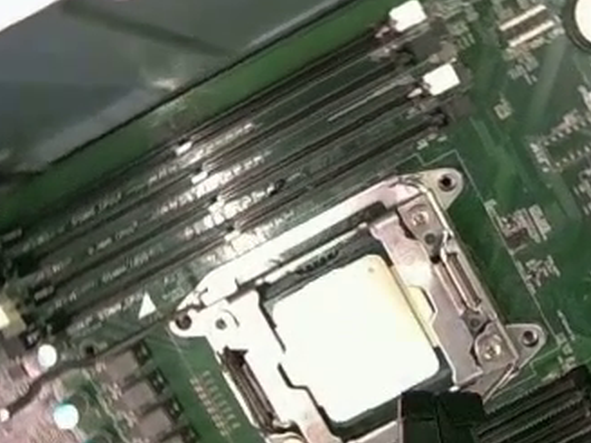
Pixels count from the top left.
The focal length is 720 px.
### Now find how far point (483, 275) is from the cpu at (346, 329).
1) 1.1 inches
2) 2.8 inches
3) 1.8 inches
3) 1.8 inches

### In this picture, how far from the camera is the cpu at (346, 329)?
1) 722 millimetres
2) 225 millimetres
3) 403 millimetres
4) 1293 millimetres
2) 225 millimetres

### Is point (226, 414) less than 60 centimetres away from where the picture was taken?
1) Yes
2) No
1) Yes

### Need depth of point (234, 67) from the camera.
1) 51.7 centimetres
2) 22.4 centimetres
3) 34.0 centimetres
2) 22.4 centimetres

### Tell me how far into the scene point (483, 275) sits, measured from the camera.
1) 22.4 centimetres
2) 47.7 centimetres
1) 22.4 centimetres

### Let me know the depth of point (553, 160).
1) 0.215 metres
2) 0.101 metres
1) 0.215 metres

